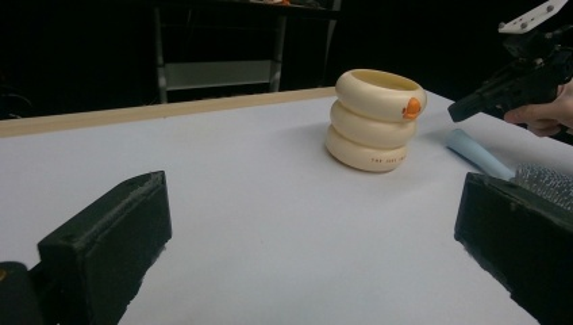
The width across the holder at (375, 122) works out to 10 cm.
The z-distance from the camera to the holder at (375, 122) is 31 cm.
